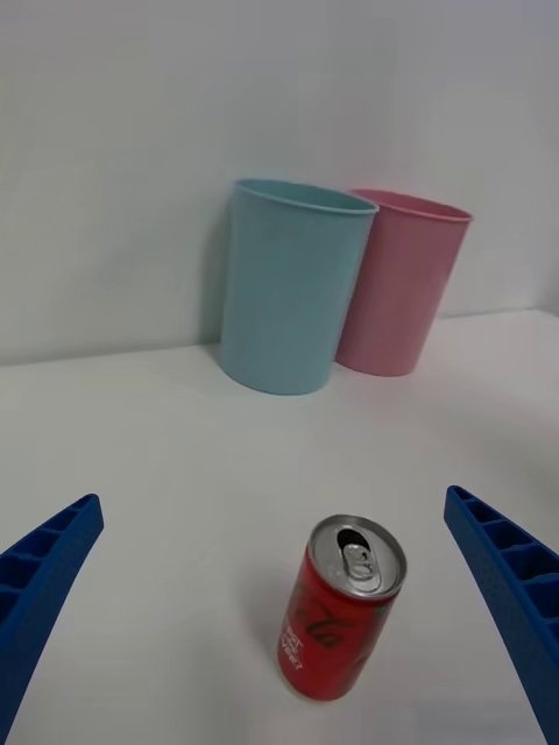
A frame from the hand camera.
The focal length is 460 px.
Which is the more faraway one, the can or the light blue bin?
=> The light blue bin is the farther one.
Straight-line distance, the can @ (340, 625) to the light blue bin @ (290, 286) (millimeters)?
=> Close to 344 mm.
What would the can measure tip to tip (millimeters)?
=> Somewhere around 111 mm.
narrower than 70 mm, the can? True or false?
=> true
